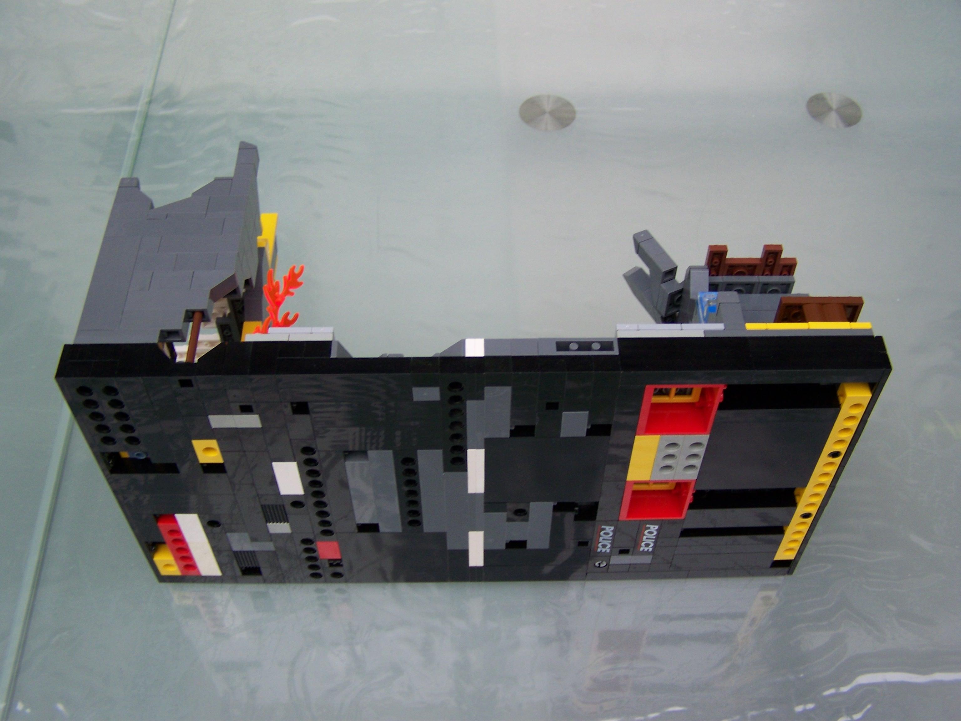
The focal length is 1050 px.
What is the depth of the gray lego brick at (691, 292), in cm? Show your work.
Endpoints: (698, 265), (690, 322)
Real size ≈ 2.5 cm
Size in the image = √((698 - 690)² + (322 - 265)²) = 58 px
Depth = focal length × real size / size in the image = 1050 × 2.5 / 58 = 45.3 cm
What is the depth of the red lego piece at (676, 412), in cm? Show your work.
Endpoints: (636, 434), (725, 385)
Real size ≈ 3.9 cm
Size in the image = √((725 - 636)² + (434 - 385)²) = 102 px
Depth = focal length × real size / size in the image = 1050 × 3.9 / 102 = 40.1 cm
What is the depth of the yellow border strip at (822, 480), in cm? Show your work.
Endpoints: (858, 382), (790, 560)
Real size ≈ 8.1 cm
Size in the image = √((858 - 790)² + (560 - 382)²) = 191 px
Depth = focal length × real size / size in the image = 1050 × 8.1 / 191 = 44.5 cm
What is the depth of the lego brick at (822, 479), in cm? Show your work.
Endpoints: (858, 382), (787, 561)
Real size ≈ 8.2 cm
Size in the image = √((858 - 787)² + (561 - 382)²) = 193 px
Depth = focal length × real size / size in the image = 1050 × 8.2 / 193 = 44.6 cm
